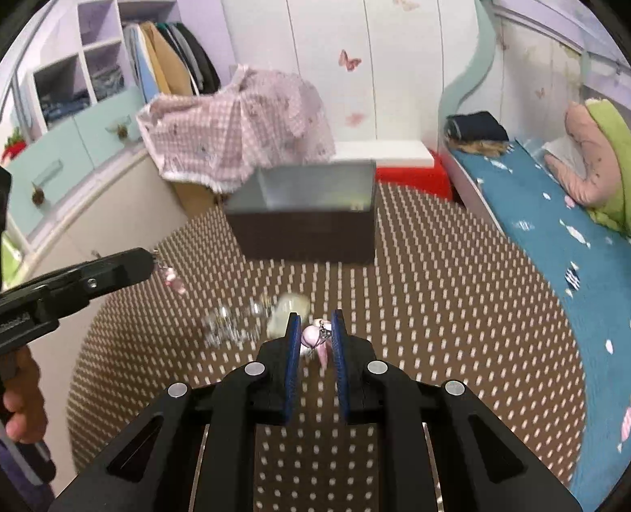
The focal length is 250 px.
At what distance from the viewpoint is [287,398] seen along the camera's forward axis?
0.227 ft

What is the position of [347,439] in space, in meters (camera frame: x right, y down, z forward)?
(0.021, 0.121, 0.132)

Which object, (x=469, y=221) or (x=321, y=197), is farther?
(x=469, y=221)

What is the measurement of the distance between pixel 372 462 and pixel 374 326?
107 millimetres

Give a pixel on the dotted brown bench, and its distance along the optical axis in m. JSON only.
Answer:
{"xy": [440, 300], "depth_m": 0.197}

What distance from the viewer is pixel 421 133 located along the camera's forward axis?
1275 mm

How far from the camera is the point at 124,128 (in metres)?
0.67

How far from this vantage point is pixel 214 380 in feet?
0.58

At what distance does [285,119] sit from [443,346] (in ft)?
3.12

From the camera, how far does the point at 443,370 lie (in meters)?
0.15

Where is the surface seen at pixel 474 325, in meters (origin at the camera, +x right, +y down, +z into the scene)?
(0.133, 0.057, 0.172)

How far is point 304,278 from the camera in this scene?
9.56 inches

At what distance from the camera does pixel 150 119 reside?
0.70m

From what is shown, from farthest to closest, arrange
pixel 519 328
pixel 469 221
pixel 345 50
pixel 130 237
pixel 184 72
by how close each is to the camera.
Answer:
pixel 345 50
pixel 184 72
pixel 130 237
pixel 469 221
pixel 519 328

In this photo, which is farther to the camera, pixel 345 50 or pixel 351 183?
pixel 345 50

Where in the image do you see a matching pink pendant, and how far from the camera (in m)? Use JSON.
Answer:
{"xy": [314, 338], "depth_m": 0.119}

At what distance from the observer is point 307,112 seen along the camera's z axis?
40.80 inches

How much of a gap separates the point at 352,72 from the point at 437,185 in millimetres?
768

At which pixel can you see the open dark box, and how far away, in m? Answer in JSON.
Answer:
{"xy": [306, 219], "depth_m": 0.216}

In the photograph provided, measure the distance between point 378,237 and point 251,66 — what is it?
140.9 centimetres

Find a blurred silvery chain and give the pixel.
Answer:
(233, 322)
